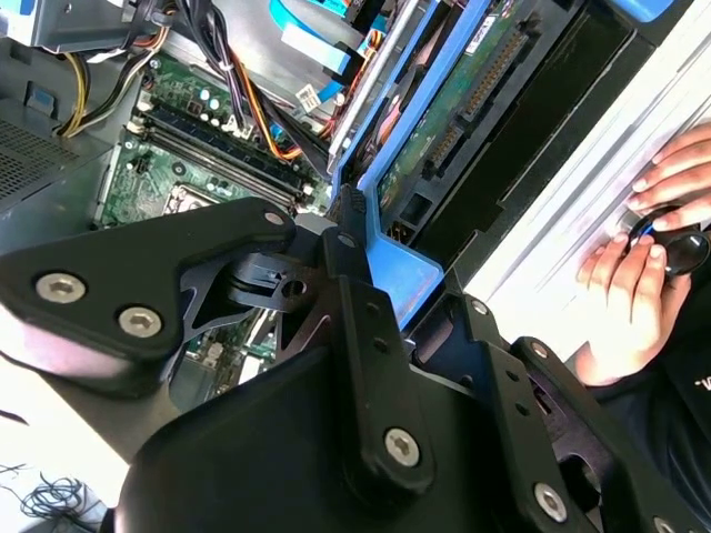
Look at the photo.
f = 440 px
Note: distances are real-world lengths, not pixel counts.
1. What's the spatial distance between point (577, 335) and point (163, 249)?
518 millimeters.
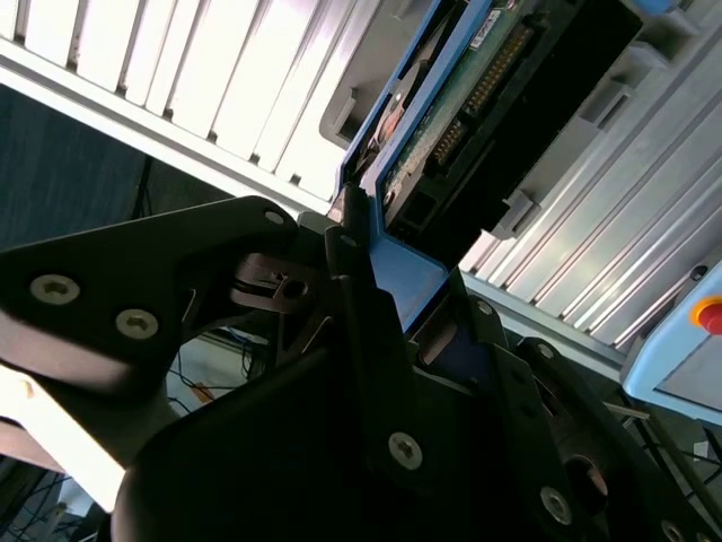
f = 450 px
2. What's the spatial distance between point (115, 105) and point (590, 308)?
499 millimeters.
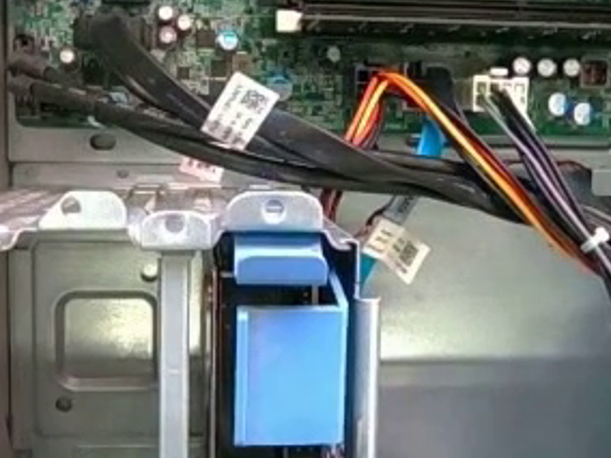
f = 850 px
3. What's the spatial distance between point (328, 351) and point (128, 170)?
159 millimeters.
